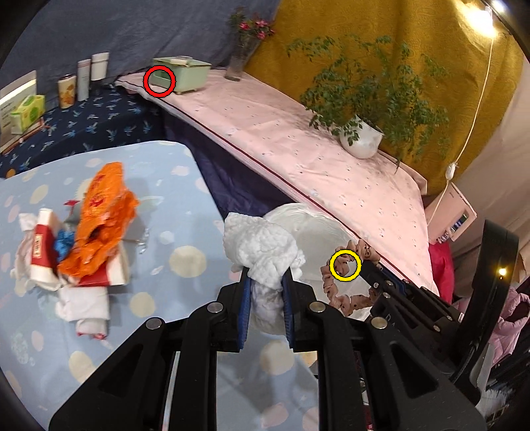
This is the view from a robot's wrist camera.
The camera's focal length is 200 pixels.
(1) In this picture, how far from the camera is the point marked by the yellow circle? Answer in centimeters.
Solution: 19.2
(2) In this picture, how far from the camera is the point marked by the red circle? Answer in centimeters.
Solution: 53.4
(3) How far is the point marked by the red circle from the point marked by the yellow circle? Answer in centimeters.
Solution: 77.5
